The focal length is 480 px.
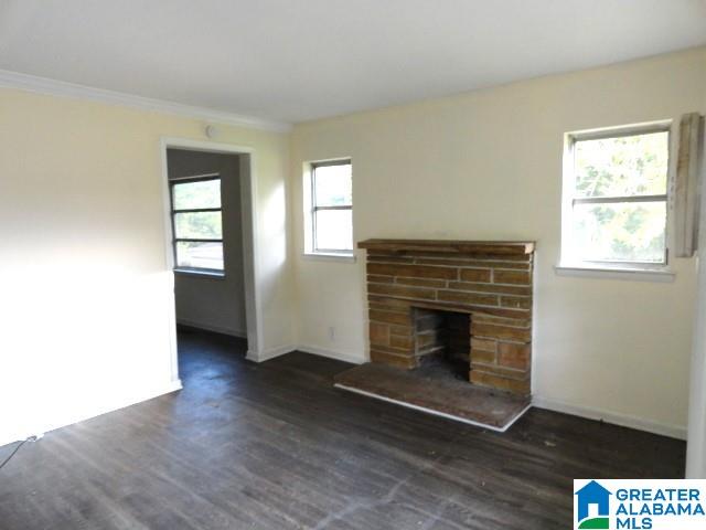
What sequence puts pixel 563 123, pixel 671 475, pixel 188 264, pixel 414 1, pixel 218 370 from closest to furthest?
pixel 414 1 → pixel 671 475 → pixel 563 123 → pixel 218 370 → pixel 188 264

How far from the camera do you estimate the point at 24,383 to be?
3.25 m

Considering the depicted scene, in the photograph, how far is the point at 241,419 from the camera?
11.5 ft

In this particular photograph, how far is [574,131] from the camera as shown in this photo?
330cm

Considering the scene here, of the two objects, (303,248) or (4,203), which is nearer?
(4,203)

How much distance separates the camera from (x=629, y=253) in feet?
10.7

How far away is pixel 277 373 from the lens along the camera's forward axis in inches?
177

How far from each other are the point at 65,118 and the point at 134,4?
5.32 feet

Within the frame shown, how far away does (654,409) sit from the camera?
3139mm

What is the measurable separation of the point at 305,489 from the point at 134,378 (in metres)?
1.97

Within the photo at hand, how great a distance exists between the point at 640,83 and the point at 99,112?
373 cm

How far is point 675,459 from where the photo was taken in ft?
9.19

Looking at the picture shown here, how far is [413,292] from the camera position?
13.6 ft

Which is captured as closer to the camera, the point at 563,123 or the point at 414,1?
the point at 414,1

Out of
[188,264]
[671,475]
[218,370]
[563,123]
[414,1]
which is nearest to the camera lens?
[414,1]

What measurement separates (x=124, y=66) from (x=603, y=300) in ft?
11.4

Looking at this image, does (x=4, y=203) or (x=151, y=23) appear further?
(x=4, y=203)

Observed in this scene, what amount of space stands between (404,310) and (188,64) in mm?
2565

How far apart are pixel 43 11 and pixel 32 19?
138 millimetres

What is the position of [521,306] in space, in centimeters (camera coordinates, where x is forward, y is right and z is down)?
(354, 125, 31)

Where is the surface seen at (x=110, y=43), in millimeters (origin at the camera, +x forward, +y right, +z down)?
(2598, -1317, -1203)

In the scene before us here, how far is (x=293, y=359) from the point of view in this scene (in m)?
4.93

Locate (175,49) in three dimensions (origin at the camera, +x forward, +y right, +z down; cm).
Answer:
(270, -100, -122)
